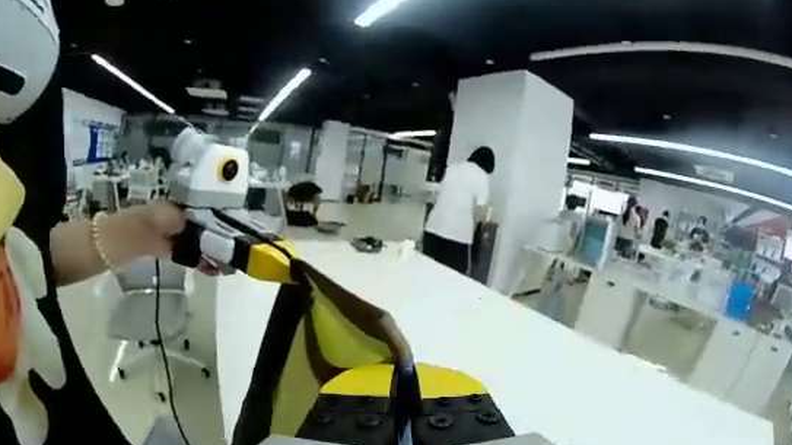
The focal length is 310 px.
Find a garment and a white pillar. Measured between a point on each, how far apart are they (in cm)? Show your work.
Garment: pixel (464, 187), depth ≈ 228.9 cm
White pillar: pixel (334, 133), depth ≈ 532.6 cm
Gap in the image plane ≈ 222.9 cm
Depth gap = 532.6 − 228.9 = 303.7 cm
Total distance = √(gap in the image plane² + depth gap²) = √(222.9² + 303.7²) = 376.7 cm
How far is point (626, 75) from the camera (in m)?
2.334
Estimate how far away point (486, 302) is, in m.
1.252
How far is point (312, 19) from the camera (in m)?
2.514
